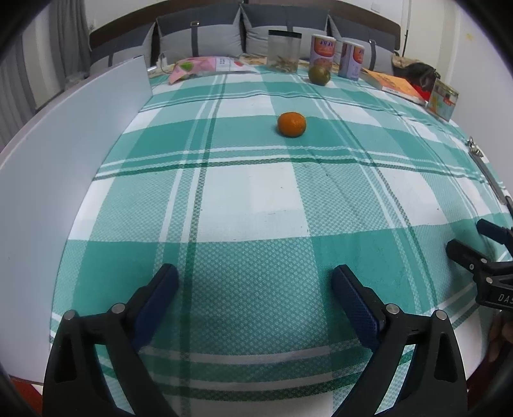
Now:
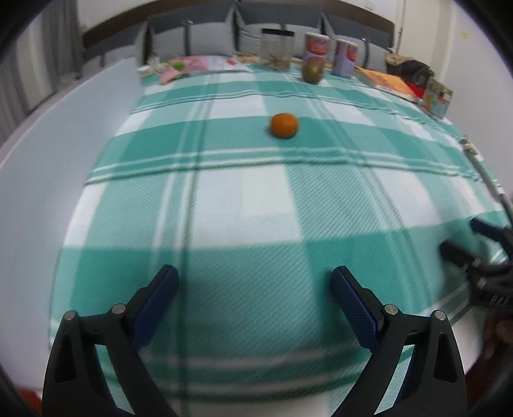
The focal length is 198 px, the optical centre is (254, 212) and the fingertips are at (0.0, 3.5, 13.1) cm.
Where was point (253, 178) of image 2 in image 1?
[260, 174]
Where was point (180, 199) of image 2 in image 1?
[187, 194]
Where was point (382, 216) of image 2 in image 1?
[389, 215]
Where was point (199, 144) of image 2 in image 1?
[207, 141]
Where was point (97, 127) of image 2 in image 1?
[106, 124]
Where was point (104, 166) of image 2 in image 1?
[112, 162]
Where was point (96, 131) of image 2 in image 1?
[104, 128]
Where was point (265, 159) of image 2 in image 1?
[272, 156]
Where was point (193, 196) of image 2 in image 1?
[200, 191]
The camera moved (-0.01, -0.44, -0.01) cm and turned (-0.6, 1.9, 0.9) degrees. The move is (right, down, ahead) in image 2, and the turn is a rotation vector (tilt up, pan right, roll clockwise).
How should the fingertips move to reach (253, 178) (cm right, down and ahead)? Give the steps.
Match in image 1: (260, 174)
Lens distortion: small
Without the rotation = (260, 174) rotated by (0.6, -1.9, -0.9) degrees = (253, 172)
Shift in y = 172 − 178 = -6 px, too small to triangulate
Depth ≈ 16.4 cm
Right of the camera = (x − centre x) × depth ÷ focal length = (253 − 254) × 16.4 ÷ 198 = -0.1 cm
Down from the camera = (y − centre y) × depth ÷ focal length = (178 − 212) × 16.4 ÷ 198 = -2.8 cm
From the fingertips = (right, down, depth) − fingertips = (-0.1, -2.8, 16.4) − (0.0, 3.5, 13.1) = (-0.1, -6.3, 3.3) cm
Is that point where the fingertips would close? no
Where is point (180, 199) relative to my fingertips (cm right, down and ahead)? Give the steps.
Match in image 1: (187, 194)
Lens distortion: small
Without the rotation = (187, 194) rotated by (0.6, -1.9, -0.9) degrees = (179, 193)
Shift in y = 193 − 199 = -6 px, too small to triangulate
Depth ≈ 15.0 cm
Right of the camera ≈ -5.9 cm
Down from the camera ≈ -1.0 cm
From the fingertips = (right, down, depth) − fingertips = (-5.9, -1.0, 15.0) − (0.0, 3.5, 13.1) = (-5.9, -4.5, 1.9) cm
Is that point where the fingertips would close? no
